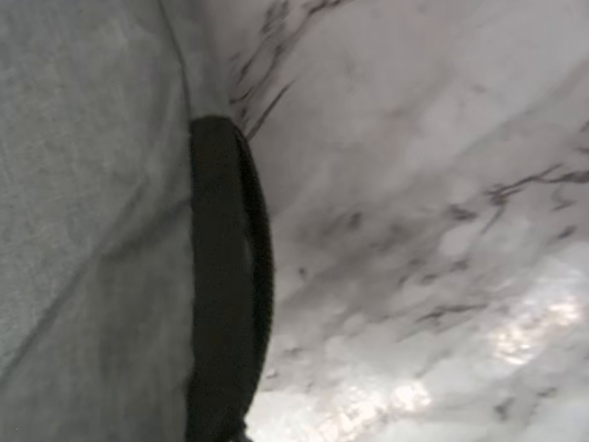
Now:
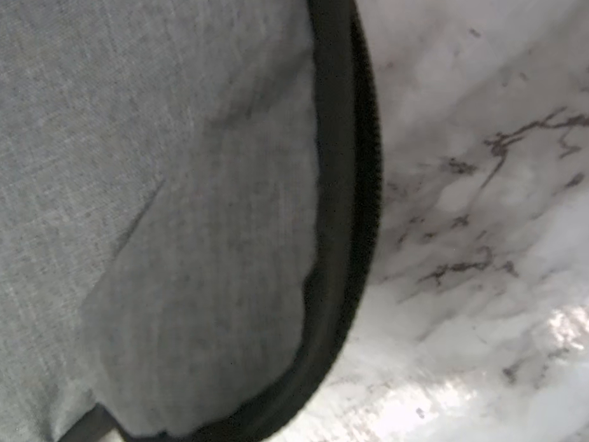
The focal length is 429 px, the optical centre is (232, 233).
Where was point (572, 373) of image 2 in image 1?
[558, 411]
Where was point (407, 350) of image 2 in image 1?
[405, 387]
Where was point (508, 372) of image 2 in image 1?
[500, 409]
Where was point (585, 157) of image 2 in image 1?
[576, 211]
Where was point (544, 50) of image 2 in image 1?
[543, 110]
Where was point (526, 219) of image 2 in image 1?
[521, 265]
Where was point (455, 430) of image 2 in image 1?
out of view
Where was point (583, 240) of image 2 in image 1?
[572, 288]
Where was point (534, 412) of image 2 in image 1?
out of view
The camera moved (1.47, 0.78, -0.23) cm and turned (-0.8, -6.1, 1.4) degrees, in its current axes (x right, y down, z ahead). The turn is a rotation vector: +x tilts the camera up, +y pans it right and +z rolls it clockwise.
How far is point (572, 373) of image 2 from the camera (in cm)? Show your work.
Same point in image 1: (558, 411)
Lens distortion: small, but non-square pixels can throw off triangulation
Depth: about 10.7 cm
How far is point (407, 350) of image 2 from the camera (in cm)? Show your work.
Same point in image 1: (405, 387)
Lens distortion: small, but non-square pixels can throw off triangulation
Depth: about 12.3 cm
